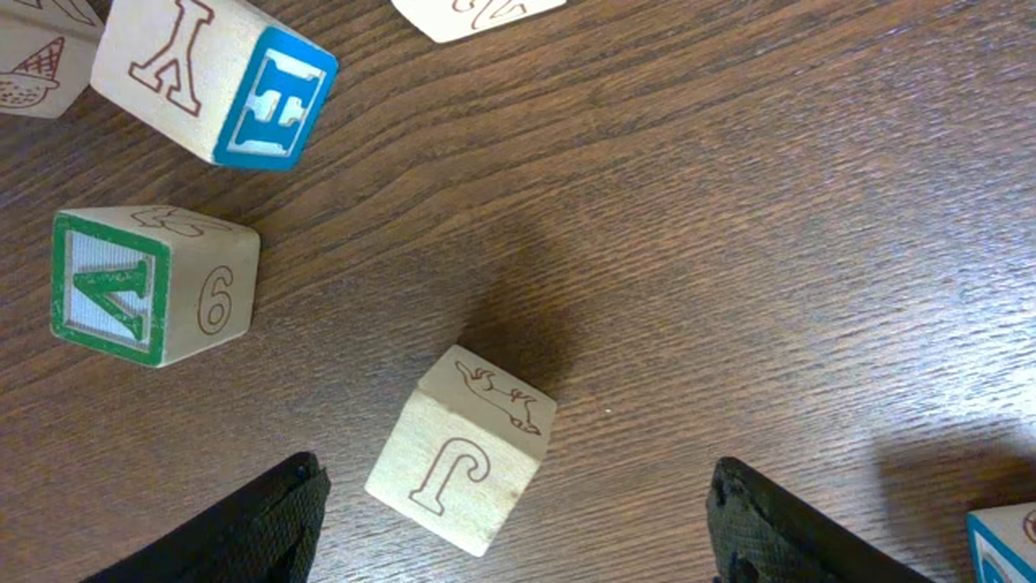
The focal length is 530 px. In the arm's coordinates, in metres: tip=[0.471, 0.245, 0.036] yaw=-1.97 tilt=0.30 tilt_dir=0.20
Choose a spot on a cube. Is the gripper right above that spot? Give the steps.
Cube: pixel (156, 264)
Spot straight below the gripper: (524, 447)
Gap right in the picture: about -0.081 m
Gap up in the picture: about 0.036 m
Picture right, in the arm's axes = (cos(yaw), sin(yaw)) = (cos(-1.97), sin(-1.97)) = (-0.389, -0.921)
Picture up, in the arm's axes = (-sin(yaw), cos(yaw)) = (0.921, -0.389)
Move = gap right * picture right + gap up * picture up = -0.081 * (-0.389, -0.921) + 0.036 * (0.921, -0.389) = (0.065, 0.061) m
Target = tip + move = (0.471, 0.245) + (0.065, 0.061) = (0.536, 0.306) m
Distance to move = sqrt(0.065^2 + 0.061^2) = 0.089 m
Lined up (within 0.02 m)? 0.089 >= 0.02, so no
